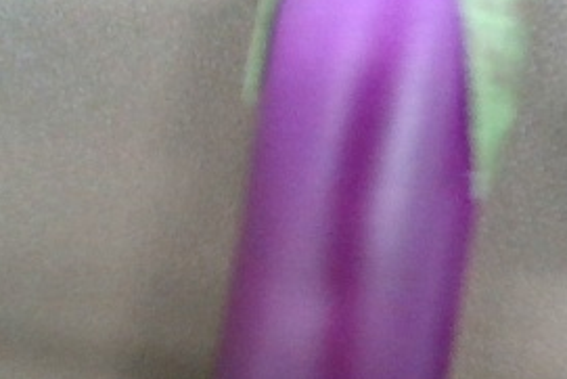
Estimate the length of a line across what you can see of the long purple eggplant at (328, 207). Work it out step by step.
Real size ~ 3.2 cm
Endpoints: (248, 193), (469, 233)
Size in the image = sqrt((469 - 248)**2 + (233 - 193)**2) = 225 px
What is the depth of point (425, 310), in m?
0.114
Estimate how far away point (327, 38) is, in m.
0.106
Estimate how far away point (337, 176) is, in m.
0.108
